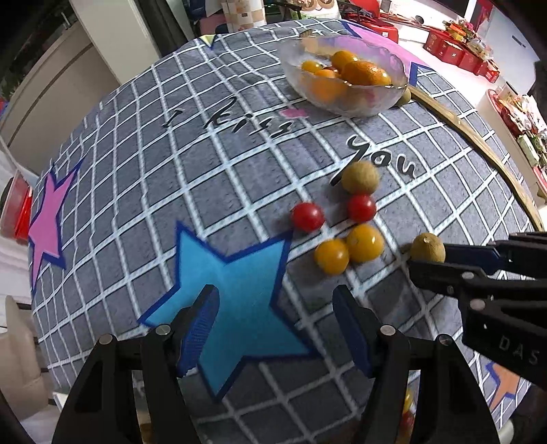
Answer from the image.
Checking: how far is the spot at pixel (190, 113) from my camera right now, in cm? The spot at pixel (190, 113) sits about 18.5 cm away.
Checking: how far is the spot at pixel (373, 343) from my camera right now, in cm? The spot at pixel (373, 343) sits about 6.8 cm away.
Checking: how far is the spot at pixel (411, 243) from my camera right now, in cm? The spot at pixel (411, 243) sits about 13.2 cm away.
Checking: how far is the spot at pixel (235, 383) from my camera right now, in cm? The spot at pixel (235, 383) sits about 11.6 cm away.
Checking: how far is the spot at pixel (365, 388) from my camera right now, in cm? The spot at pixel (365, 388) sits about 10.7 cm away.
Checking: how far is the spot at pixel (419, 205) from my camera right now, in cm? The spot at pixel (419, 205) sits about 13.9 cm away.
